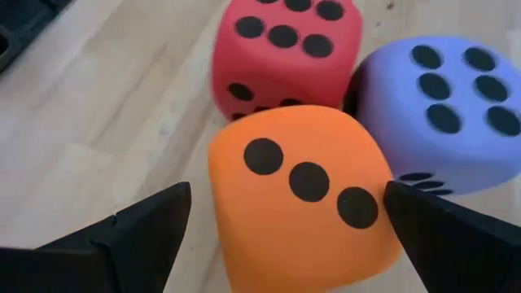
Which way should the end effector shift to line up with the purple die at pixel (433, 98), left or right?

right

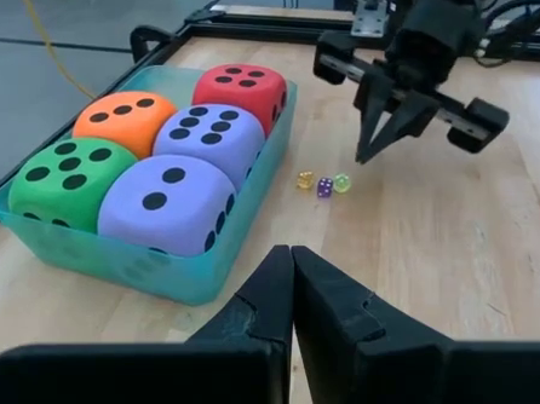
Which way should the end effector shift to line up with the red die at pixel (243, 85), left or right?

left

